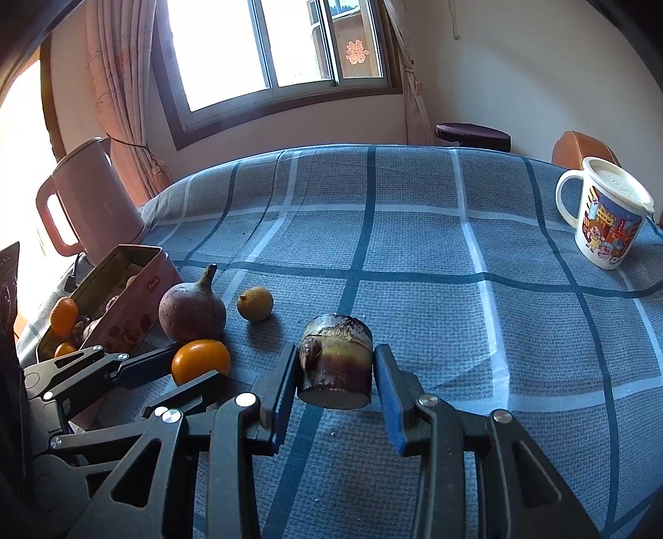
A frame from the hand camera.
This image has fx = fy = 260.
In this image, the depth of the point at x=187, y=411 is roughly 9.6 centimetres.
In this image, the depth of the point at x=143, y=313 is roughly 18.7 centimetres.
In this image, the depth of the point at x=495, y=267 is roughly 18.0 centimetres.
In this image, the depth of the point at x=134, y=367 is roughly 11.0 centimetres.
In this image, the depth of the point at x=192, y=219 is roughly 35.4 centimetres.
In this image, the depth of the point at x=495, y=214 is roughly 23.1 centimetres.
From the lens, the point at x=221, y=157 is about 101.8 centimetres away.
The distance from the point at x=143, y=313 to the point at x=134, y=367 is 10.0 centimetres.
